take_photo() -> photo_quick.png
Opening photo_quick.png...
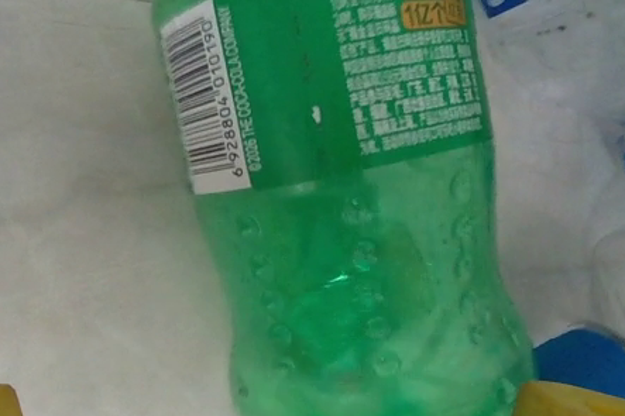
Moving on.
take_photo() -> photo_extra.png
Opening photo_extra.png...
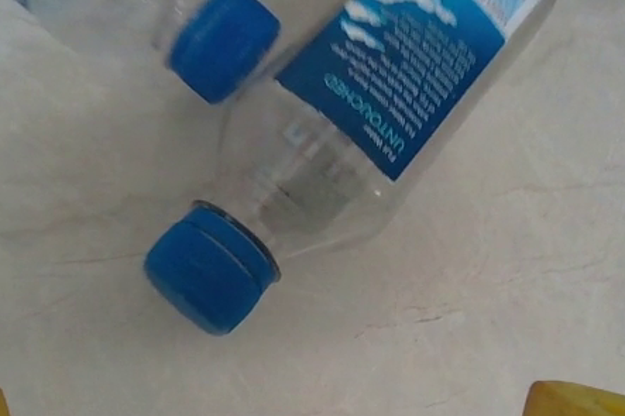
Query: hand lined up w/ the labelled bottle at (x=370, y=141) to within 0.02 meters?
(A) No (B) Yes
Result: A
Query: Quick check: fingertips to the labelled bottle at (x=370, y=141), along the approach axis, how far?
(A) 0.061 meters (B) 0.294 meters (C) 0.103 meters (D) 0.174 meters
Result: A
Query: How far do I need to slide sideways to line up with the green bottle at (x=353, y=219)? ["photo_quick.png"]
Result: right 0.014 meters
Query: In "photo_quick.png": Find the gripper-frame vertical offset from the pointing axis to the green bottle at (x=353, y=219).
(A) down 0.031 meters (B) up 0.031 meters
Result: B
